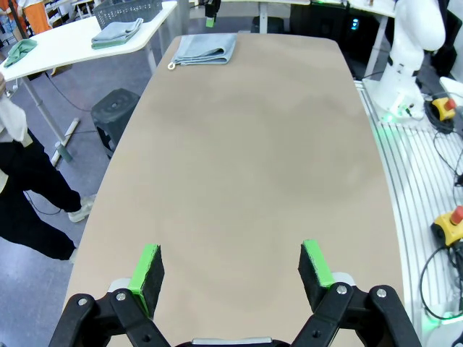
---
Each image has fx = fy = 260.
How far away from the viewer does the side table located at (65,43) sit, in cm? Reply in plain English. Seen from the camera, the side table located at (65,43) lies at a depth of 103.4 cm.
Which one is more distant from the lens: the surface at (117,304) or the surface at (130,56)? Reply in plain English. Of the surface at (117,304) and the surface at (130,56), the more remote from the camera is the surface at (130,56).
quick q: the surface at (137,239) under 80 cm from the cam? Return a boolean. True
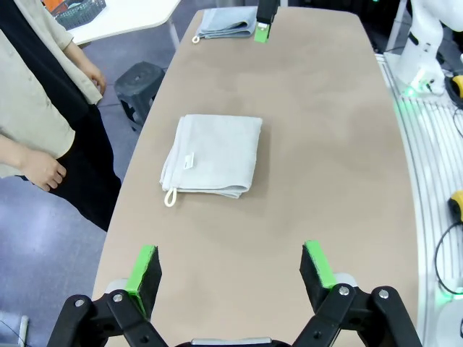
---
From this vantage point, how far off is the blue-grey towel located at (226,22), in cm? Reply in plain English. The z-distance from the camera to the blue-grey towel located at (226,22) is 73.6 cm.
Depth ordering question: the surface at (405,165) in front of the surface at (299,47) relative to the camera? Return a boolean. True
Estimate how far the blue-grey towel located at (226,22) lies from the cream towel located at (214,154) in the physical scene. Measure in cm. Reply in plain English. The cream towel located at (214,154) and the blue-grey towel located at (226,22) are 50.5 cm apart.
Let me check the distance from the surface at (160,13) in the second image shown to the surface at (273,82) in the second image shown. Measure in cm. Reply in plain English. The real-world distance between the surface at (160,13) in the second image shown and the surface at (273,82) in the second image shown is approximately 66.3 cm.
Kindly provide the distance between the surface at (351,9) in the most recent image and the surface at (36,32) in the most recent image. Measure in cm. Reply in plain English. The real-world distance between the surface at (351,9) in the most recent image and the surface at (36,32) in the most recent image is approximately 226.8 cm.
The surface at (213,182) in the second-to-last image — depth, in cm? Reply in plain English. The surface at (213,182) in the second-to-last image is at a depth of 50.1 cm.
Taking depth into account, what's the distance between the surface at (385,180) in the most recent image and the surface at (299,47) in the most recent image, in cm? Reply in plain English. The straight-line distance between the surface at (385,180) in the most recent image and the surface at (299,47) in the most recent image is 44.3 cm.
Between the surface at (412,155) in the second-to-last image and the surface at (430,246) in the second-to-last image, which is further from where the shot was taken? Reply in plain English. Of the two, the surface at (430,246) in the second-to-last image and the surface at (412,155) in the second-to-last image, the farther is the surface at (412,155) in the second-to-last image.
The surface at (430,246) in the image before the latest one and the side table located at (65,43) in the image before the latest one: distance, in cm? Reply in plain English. The side table located at (65,43) in the image before the latest one lies at a distance from the surface at (430,246) in the image before the latest one of about 169.9 cm.
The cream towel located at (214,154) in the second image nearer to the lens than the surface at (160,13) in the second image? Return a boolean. True
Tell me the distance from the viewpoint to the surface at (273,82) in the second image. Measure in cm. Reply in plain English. From the look of it, the surface at (273,82) in the second image is 60.9 cm from the camera.
